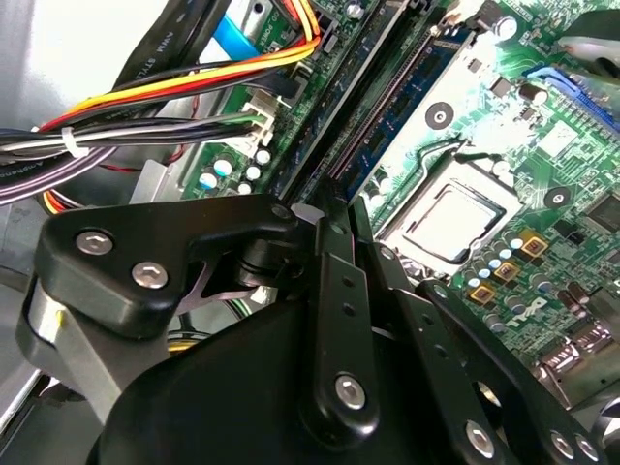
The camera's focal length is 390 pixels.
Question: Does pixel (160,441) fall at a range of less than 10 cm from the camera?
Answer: Yes

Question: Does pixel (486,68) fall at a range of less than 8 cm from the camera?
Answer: No

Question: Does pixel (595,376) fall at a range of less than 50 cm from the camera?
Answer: Yes

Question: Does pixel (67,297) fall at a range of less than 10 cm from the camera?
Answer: Yes

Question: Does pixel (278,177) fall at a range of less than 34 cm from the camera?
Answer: Yes

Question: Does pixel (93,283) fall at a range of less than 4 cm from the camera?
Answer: No

